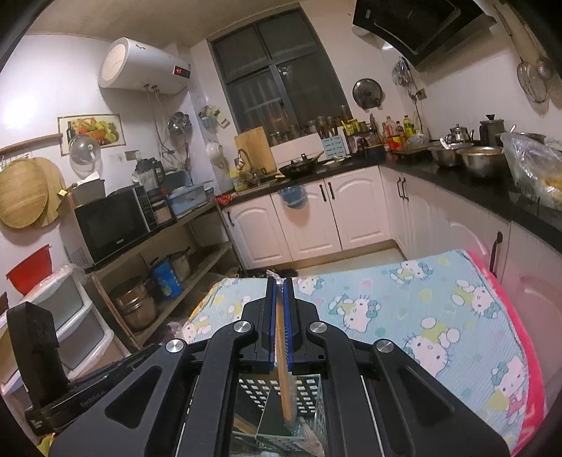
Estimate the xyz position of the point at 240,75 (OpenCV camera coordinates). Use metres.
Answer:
(-0.428, -1.715, 1.886)

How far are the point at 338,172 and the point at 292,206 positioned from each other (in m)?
0.415

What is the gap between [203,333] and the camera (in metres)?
0.489

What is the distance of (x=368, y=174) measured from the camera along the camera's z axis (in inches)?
54.36

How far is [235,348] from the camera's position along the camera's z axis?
0.069m

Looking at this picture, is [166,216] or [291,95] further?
[291,95]

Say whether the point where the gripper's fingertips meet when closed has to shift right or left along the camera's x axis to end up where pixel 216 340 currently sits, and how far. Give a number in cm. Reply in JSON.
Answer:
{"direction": "left", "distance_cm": 2.4}

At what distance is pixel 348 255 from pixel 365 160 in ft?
2.435

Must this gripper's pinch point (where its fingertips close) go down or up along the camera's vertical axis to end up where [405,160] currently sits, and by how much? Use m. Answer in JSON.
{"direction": "up", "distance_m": 0.391}

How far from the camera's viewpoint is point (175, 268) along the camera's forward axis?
3.814 ft

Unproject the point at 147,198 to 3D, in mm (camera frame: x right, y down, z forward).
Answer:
(-727, -185, 1027)

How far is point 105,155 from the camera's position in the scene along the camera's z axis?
1054 millimetres

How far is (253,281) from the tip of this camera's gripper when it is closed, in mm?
551

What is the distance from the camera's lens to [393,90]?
1.478m

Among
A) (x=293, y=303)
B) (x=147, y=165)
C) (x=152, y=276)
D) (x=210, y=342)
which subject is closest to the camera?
(x=210, y=342)

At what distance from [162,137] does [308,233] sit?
152.9cm

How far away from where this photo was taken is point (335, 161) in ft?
5.460

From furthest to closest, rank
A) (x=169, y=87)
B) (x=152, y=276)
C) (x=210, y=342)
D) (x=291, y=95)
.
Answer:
(x=291, y=95)
(x=169, y=87)
(x=152, y=276)
(x=210, y=342)

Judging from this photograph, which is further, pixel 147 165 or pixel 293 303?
pixel 147 165

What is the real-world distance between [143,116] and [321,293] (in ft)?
6.266

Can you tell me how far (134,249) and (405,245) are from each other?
1.527 metres

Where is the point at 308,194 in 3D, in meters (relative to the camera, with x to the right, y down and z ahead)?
(0.211, -0.264, 1.521)

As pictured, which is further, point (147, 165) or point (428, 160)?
point (147, 165)

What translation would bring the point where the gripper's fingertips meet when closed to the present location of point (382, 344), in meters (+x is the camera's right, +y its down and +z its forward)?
(0.037, 0.005, -0.065)

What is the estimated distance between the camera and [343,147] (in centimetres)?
181.6

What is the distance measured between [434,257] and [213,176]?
72.39 inches

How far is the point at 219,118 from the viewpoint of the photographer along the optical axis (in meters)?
1.961
